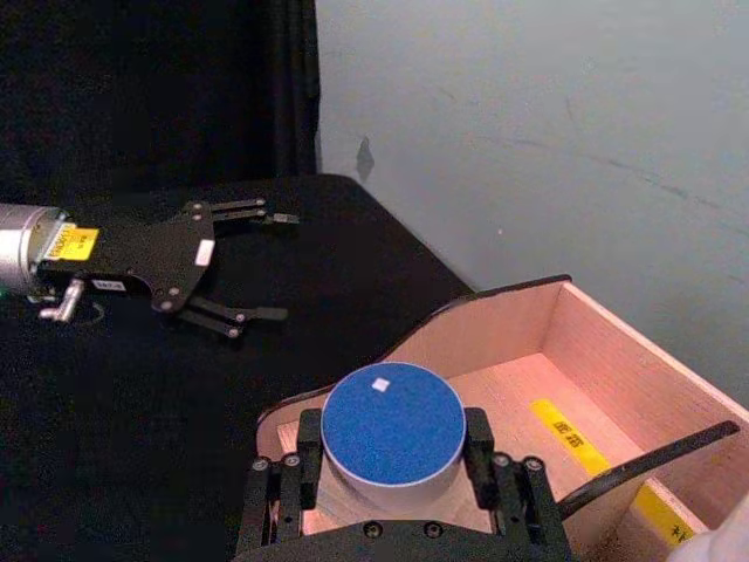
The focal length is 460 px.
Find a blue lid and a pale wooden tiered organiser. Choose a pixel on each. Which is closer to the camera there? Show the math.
Blue lid: pixel (393, 418), depth ≈ 15.0 cm
Pale wooden tiered organiser: pixel (516, 345), depth ≈ 28.4 cm
Compare the depths: 15.0 < 28.4
Closer: blue lid
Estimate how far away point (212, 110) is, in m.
0.82
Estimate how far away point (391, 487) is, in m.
0.14
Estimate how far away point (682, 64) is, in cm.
26.8
